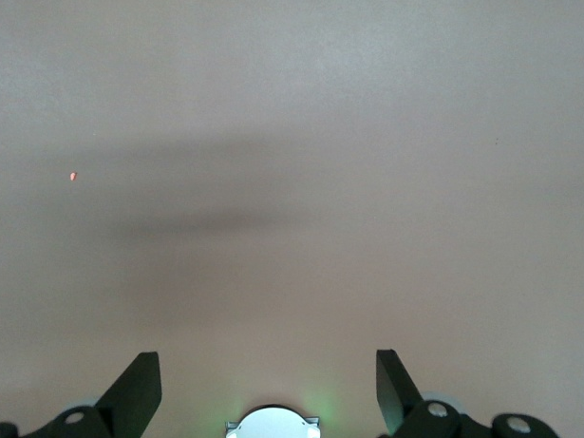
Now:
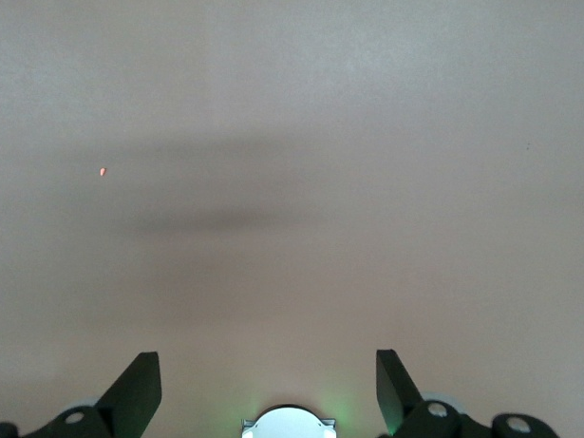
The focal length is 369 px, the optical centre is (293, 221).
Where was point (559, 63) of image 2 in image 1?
[523, 59]
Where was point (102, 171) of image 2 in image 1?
[72, 175]
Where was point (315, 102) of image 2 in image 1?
[287, 101]
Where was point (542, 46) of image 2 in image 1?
[506, 43]
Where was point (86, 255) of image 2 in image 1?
[59, 261]
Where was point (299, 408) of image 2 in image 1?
[283, 407]
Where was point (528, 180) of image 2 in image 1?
[498, 173]
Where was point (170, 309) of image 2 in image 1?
[148, 313]
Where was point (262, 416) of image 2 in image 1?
[246, 417]
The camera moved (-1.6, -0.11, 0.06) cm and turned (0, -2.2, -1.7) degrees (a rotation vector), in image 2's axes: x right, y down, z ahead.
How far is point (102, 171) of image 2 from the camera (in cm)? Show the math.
Same point in image 1: (72, 175)
Lens distortion: small
Without the rotation = (72, 175) rotated by (0, 2.2, 1.7) degrees = (92, 170)
Parallax in x = 92 - 102 = -10 px
Pixels from centre = 92 - 293 = -201 px
Depth = (focal length * move right - pixels from centre * move ahead) / parallax = (369 * (-1.6) - (-201) * 0.06) / (-10) = (-590.4 - (-12.06)) / (-10) = -578.34 / (-10) = 57.8 cm
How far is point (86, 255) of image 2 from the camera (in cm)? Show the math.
Same point in image 1: (59, 261)
Lens distortion: small
Without the rotation = (59, 261) rotated by (0, 2.2, 1.7) degrees = (77, 253)
Parallax in x = 77 - 86 = -9 px, too small to triangulate
Estimated depth ≈ 61.1 cm
